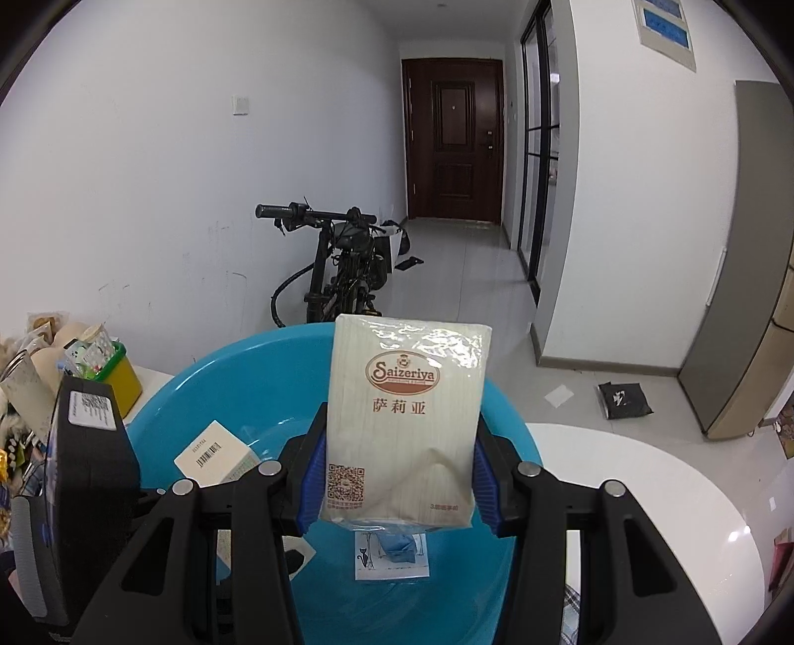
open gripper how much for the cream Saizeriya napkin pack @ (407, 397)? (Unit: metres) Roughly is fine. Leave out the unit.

0.05

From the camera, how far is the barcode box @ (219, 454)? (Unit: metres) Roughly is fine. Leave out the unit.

0.20

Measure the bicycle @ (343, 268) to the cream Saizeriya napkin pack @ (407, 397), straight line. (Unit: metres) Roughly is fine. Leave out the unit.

1.33

